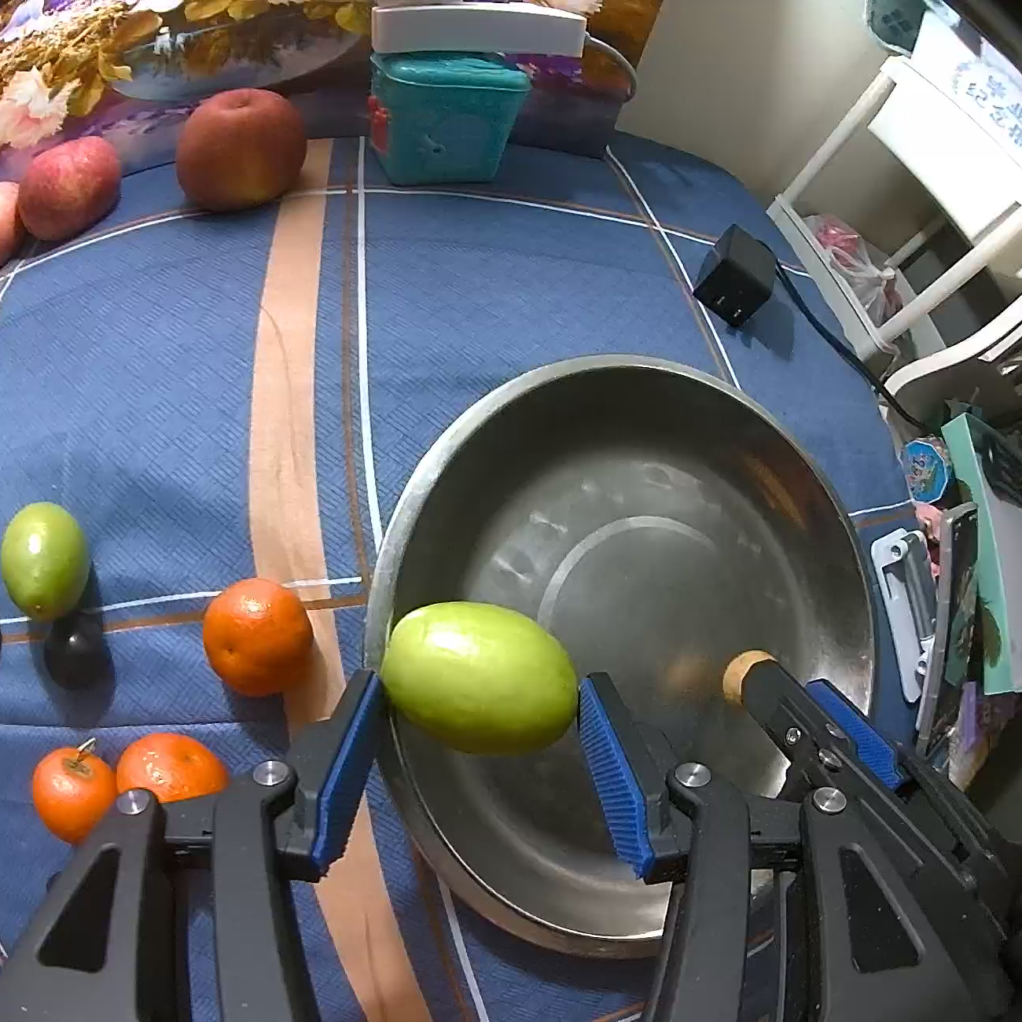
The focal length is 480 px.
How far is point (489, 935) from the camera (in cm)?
14.0
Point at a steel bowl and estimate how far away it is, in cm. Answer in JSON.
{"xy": [626, 501], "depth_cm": 19.6}
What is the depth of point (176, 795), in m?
0.107
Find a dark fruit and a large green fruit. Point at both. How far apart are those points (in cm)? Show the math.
Dark fruit: pixel (75, 654), depth ≈ 12.1 cm
Large green fruit: pixel (477, 675), depth ≈ 10.4 cm
Difference in the image plane ≈ 13.7 cm
Depth difference = 12.1 - 10.4 = 1.7 cm
Straight-line distance = √(difference in the image plane² + depth difference²) = √(13.7² + 1.7²) = 13.8 cm
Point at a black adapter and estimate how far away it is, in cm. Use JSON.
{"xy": [740, 271], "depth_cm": 21.3}
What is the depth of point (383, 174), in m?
0.224
